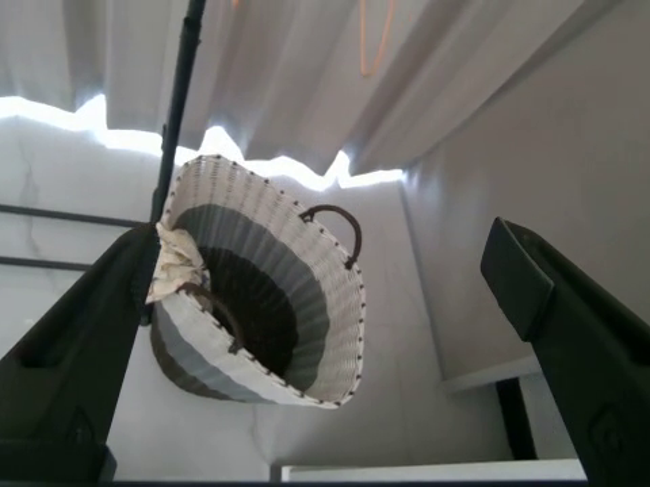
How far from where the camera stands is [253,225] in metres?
0.997

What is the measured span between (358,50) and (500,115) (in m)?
0.515

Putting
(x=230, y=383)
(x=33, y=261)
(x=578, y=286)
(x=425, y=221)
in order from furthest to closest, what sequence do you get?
(x=425, y=221), (x=33, y=261), (x=230, y=383), (x=578, y=286)

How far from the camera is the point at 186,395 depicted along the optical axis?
1051 mm

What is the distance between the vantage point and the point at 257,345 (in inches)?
43.62

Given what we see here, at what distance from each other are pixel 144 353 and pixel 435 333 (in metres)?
0.900

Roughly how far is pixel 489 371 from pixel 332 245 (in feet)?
2.191

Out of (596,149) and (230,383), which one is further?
(596,149)

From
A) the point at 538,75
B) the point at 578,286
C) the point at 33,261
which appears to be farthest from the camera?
the point at 538,75

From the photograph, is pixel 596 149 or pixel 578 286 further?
pixel 596 149

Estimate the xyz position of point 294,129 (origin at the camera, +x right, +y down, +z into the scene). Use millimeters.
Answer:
(-97, -358, 1360)

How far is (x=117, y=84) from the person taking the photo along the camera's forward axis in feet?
3.686

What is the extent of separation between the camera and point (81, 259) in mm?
1086

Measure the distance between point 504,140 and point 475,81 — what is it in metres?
0.193

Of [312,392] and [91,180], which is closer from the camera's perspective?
[312,392]

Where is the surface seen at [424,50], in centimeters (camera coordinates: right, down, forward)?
(26.5, -51.9, 119.1)

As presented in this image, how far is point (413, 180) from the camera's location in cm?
164.8

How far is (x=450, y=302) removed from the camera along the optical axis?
141.8 cm

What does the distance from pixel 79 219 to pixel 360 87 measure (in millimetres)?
861

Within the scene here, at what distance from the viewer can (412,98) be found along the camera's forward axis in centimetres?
133.0

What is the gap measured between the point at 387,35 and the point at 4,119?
1.065m

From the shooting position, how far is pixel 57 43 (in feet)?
3.363

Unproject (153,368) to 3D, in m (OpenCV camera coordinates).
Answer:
(-0.422, 0.308, 1.045)
